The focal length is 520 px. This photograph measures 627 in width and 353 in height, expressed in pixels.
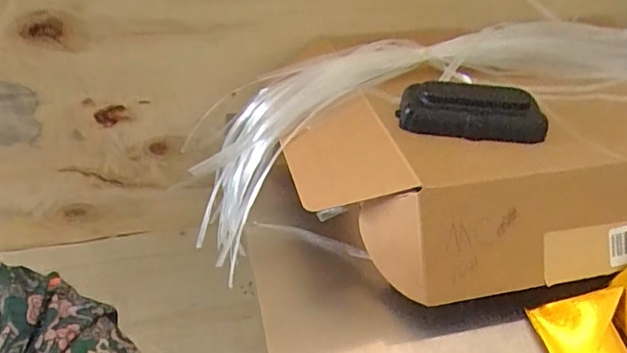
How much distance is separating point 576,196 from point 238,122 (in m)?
0.300

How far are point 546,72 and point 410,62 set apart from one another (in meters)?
0.131

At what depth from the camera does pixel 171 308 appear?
768 millimetres

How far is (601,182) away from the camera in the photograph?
37.9 centimetres

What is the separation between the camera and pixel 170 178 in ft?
2.028

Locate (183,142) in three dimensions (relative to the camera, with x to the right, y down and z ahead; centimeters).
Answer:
(-14.6, -3.8, 58.4)

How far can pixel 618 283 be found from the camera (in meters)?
0.387

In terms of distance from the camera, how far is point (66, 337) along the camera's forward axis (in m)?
0.279

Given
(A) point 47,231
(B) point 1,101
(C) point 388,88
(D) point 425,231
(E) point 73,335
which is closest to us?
(E) point 73,335

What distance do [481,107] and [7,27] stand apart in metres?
0.397

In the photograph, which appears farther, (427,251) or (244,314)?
(244,314)

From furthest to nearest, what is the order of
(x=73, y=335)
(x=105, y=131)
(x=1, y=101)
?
(x=105, y=131), (x=1, y=101), (x=73, y=335)

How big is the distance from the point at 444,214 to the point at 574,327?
121mm

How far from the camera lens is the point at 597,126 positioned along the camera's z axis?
0.408m

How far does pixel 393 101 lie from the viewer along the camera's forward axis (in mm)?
431

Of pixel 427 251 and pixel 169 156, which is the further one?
pixel 169 156

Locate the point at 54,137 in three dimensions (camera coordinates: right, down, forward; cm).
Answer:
(-26.9, -4.0, 54.4)

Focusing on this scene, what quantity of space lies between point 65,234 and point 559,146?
0.544m

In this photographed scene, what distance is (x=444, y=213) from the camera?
1.172 feet

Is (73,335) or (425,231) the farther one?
(425,231)

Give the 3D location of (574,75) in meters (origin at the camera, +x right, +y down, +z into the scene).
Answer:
(0.240, -0.093, 0.482)

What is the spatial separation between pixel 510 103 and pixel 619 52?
186 mm

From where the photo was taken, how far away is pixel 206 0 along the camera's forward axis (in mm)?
541
